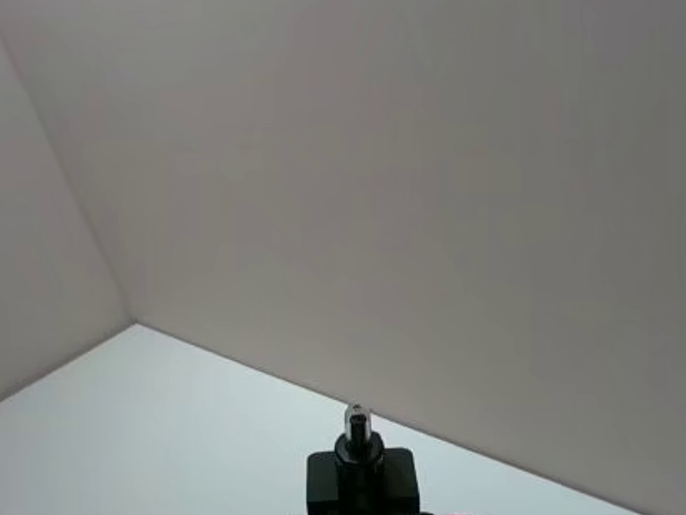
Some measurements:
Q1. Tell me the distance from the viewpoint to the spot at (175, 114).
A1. 61.1 cm

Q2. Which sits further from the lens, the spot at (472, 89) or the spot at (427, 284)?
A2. The spot at (427, 284)

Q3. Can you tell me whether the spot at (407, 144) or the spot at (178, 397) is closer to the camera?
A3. The spot at (407, 144)

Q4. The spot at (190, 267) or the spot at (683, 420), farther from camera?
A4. The spot at (190, 267)

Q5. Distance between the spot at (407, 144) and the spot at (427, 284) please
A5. 10.6 cm

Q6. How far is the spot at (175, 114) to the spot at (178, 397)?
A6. 30.5 cm

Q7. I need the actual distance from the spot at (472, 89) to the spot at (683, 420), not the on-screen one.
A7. 21.7 cm

